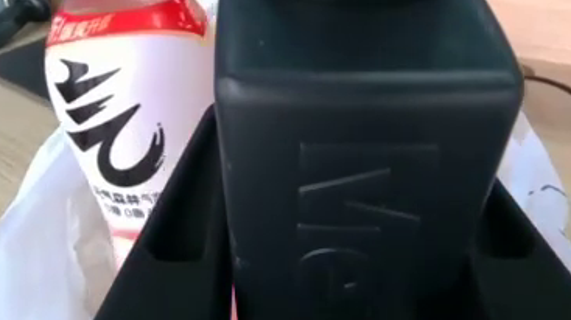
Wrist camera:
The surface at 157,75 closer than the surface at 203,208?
nope
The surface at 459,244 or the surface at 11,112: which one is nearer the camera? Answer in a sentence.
The surface at 459,244 is in front.
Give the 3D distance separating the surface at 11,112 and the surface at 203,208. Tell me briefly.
About 507 mm, straight-line.
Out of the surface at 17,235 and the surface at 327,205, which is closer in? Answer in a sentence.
Pretty sure it's the surface at 327,205.
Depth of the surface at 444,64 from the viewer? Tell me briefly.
54 mm.
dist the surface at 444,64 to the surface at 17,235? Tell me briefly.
Roughly 243 mm.
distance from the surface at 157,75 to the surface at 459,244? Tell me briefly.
Straight line: 124 mm.
